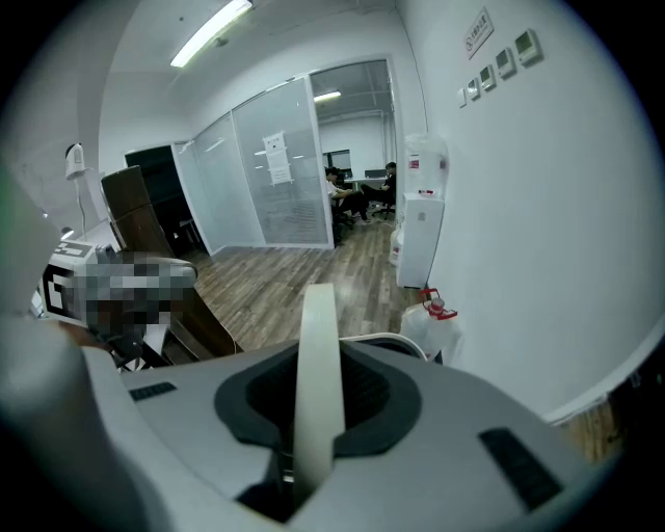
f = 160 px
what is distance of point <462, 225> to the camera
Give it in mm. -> 670 millimetres
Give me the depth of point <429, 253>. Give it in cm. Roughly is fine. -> 115 centimetres
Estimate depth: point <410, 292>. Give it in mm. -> 1358 millimetres
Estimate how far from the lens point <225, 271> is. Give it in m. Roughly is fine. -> 2.19 metres
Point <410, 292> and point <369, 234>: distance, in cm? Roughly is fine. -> 151 centimetres
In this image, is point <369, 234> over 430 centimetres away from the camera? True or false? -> false
